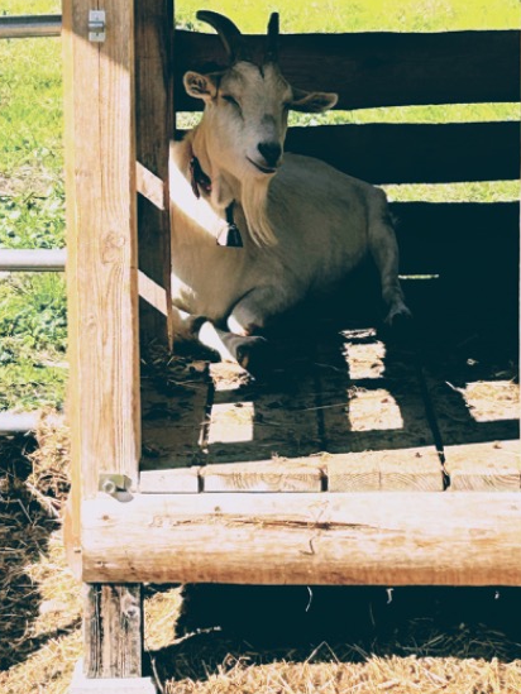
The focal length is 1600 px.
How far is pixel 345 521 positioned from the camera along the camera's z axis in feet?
16.3

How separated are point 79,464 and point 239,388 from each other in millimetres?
1172

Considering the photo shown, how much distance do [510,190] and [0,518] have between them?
17.9ft

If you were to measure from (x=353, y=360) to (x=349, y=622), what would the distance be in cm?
127

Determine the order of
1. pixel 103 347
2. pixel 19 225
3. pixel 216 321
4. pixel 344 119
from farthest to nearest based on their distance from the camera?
pixel 344 119, pixel 19 225, pixel 216 321, pixel 103 347

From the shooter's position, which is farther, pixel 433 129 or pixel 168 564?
pixel 433 129

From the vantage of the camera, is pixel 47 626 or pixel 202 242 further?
pixel 202 242

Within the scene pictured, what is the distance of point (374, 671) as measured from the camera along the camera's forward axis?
5.28 m

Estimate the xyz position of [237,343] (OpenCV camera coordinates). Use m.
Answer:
(-0.09, -0.02, 6.51)

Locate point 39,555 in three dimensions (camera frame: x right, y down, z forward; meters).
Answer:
(-0.86, 0.81, 6.32)

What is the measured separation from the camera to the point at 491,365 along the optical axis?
6.49 meters

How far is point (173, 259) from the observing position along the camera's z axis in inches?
273

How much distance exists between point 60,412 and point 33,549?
33.1 inches

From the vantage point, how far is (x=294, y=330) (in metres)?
7.07

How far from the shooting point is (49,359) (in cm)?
812

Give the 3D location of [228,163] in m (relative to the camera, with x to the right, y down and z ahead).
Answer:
(-0.13, -0.75, 6.57)

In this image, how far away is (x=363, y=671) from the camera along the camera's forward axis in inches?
208

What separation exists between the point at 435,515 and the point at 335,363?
1658 mm

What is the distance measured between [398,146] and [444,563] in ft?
10.6

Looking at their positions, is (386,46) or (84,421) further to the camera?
(386,46)

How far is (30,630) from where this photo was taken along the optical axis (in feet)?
18.8

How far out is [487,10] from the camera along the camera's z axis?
14.4m

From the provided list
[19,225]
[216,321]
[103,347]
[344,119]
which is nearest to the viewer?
[103,347]
